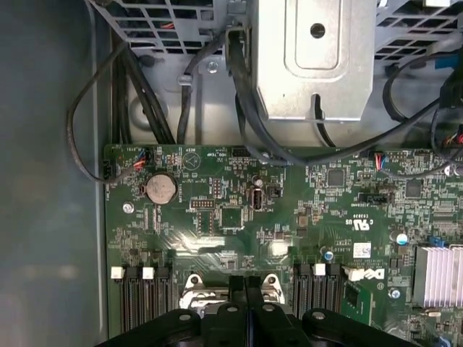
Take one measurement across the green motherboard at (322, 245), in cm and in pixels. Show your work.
Real span ≈ 24.6 cm
Edges: (106, 239), (452, 249)
Apparent span = √((452 − 106)² + (249 − 239)²) = 346 px
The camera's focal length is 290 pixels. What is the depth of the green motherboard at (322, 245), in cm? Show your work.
Depth = focal length × real span / apparent span = 290 × 24.6 / 346 = 20.6 cm
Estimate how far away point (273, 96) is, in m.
0.12
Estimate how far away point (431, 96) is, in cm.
21.4
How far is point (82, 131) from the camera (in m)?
0.17
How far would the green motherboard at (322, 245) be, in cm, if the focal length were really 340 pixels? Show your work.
Depth = focal length × real span / apparent span = 340 × 24.6 / 346 = 24.2 cm
